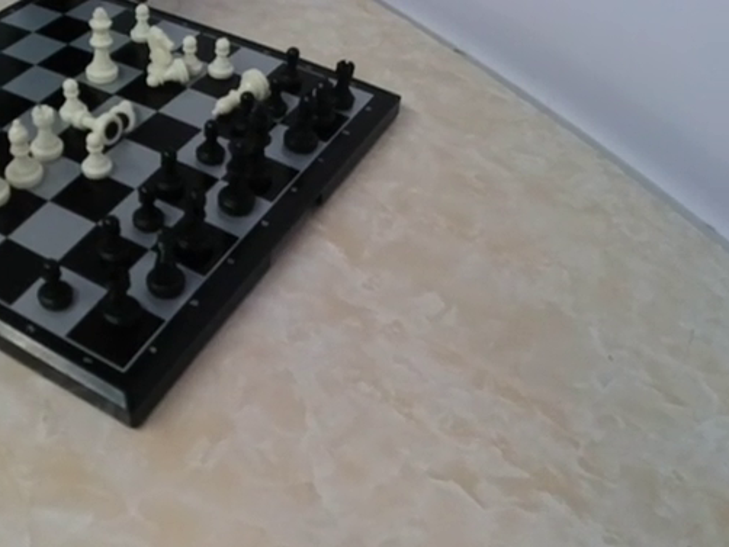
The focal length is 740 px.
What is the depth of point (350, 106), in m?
0.434
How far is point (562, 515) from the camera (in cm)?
29.7
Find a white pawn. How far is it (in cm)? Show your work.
Location: (25, 173)
Opposite edges: (23, 126), (23, 187)
Span in the image = 187 - 126 = 61 px
Actual span: about 3.2 cm
Depth = focal length * actual span / span in the image = 740 * 3.2 / 61 = 38.8 cm
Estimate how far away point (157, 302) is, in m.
0.330
